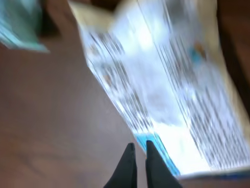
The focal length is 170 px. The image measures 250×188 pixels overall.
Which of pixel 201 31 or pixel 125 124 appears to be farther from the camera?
pixel 125 124

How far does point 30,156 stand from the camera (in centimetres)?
27.9

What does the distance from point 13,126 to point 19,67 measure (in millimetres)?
97

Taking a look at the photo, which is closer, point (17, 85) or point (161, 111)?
point (161, 111)

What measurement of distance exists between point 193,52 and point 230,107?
66mm

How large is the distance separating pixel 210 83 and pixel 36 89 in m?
0.210

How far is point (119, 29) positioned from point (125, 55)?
25mm

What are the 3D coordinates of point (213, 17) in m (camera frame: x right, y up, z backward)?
(0.081, 0.070, -0.148)

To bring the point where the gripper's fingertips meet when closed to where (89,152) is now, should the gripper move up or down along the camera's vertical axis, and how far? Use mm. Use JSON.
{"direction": "down", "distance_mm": 50}

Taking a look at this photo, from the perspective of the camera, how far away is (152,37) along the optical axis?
15.3 centimetres

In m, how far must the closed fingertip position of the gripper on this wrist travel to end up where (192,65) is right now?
0.102

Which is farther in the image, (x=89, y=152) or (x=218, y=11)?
(x=89, y=152)

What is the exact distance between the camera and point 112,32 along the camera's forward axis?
0.164 meters

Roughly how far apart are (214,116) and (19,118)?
0.260 meters

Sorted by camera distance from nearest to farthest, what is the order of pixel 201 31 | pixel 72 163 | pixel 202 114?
pixel 201 31 < pixel 202 114 < pixel 72 163

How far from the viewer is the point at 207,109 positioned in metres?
0.165

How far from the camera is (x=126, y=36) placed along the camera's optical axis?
0.527 feet

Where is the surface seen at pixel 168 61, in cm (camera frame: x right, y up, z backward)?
(4.2, 3.0, -15.8)

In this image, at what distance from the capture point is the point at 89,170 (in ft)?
0.862

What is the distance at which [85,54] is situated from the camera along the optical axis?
0.195 meters

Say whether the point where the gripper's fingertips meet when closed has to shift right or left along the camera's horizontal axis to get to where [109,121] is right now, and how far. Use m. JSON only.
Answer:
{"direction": "left", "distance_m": 0.025}

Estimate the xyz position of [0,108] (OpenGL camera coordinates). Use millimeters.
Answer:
(-180, -22, -255)

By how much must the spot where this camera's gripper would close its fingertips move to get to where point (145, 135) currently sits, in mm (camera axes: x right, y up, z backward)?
(20, -17, -113)

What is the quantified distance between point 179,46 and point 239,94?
89 mm

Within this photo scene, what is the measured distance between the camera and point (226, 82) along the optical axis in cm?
15.4

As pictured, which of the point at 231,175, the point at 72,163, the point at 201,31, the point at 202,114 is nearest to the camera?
the point at 201,31

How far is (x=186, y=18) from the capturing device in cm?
14.2
